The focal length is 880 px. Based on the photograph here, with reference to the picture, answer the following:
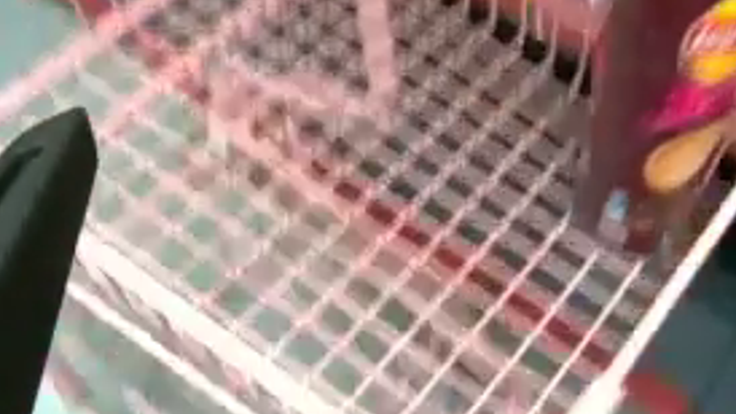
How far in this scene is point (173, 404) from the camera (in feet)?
3.412

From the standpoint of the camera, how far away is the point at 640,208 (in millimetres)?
459

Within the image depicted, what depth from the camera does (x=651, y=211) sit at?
1.496 ft

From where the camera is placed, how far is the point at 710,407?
997mm

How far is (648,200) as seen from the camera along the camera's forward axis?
453mm

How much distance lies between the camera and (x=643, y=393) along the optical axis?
100.3 cm

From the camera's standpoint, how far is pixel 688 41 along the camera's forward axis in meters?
0.367
